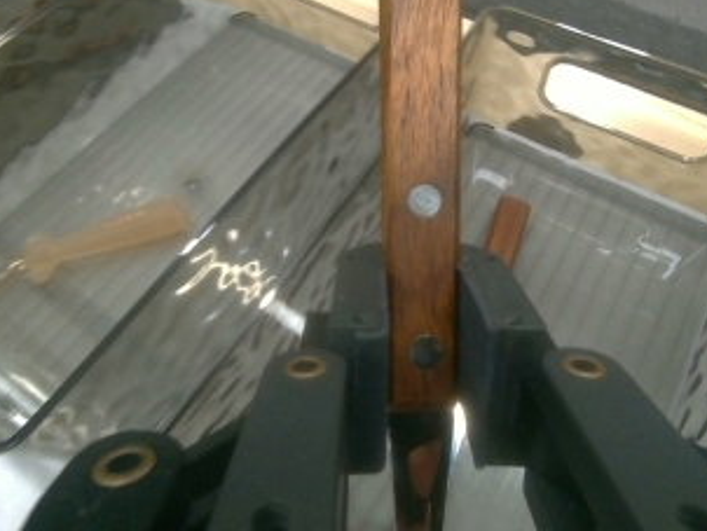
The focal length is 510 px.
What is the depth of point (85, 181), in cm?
28.5
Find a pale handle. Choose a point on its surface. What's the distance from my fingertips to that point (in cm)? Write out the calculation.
Where the fingertips would meet: at (411, 280), depth ≈ 11.2 cm
Pale handle: at (155, 221), depth ≈ 25.4 cm
Forward = object depth − fingertip depth = 25.4 − 11.2 = 14.2 cm
Right of the fingertips ≈ -11.7 cm
Down from the fingertips ≈ -2.1 cm
Distance = √(forward² + right² + down²) = √(14.2² + (-11.7)² + (-2.1)²) = 18.5 cm
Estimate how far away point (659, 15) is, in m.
1.37
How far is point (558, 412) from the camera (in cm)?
6.3
